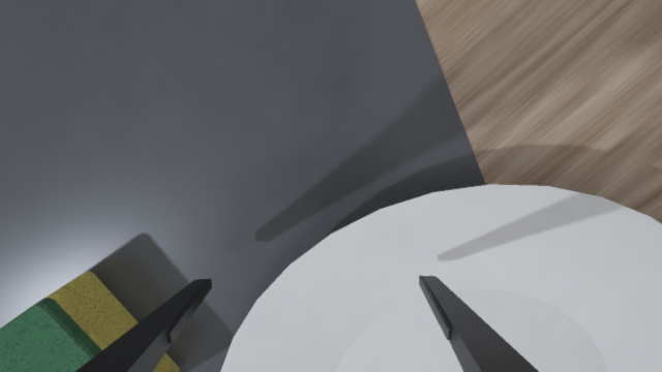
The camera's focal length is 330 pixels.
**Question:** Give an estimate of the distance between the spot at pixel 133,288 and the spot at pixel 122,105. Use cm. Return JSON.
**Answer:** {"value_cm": 9.3}

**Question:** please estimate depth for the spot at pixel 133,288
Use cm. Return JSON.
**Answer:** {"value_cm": 17.1}

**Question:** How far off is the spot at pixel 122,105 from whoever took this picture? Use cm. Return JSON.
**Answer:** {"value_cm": 15.0}

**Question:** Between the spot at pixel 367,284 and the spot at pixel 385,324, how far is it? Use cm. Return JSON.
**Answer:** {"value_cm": 2.9}

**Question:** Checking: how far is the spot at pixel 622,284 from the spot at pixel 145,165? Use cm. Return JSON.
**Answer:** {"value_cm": 23.0}

